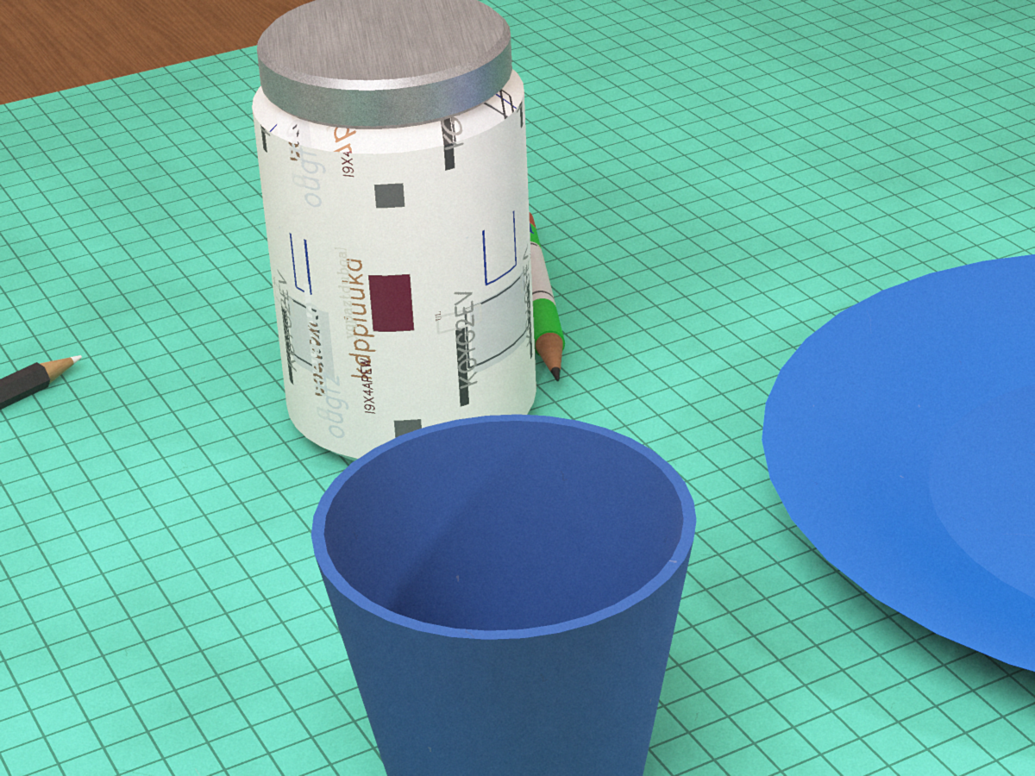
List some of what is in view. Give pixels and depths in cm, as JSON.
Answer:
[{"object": "jar", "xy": [396, 216], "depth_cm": 59.7}]

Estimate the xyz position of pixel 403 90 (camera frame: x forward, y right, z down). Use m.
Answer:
(0.580, -0.032, -0.083)

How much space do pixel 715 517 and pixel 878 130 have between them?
0.28 m

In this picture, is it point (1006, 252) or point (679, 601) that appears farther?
point (1006, 252)

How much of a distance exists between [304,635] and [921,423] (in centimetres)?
20.6

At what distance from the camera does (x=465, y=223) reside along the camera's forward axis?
1.986 ft

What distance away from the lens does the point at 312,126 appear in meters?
0.59

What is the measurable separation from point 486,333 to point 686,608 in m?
0.11

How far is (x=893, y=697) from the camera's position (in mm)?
548

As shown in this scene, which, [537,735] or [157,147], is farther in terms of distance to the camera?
[157,147]

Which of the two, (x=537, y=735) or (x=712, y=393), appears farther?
(x=712, y=393)

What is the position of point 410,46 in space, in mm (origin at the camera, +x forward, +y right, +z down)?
(599, -31, -98)

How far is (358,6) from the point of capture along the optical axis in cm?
62.8

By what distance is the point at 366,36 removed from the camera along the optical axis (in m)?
0.61

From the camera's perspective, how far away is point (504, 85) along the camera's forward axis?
605 mm

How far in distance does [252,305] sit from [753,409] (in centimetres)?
18.8

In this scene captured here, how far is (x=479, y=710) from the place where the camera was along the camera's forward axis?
464 mm

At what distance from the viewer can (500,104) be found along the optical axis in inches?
23.79
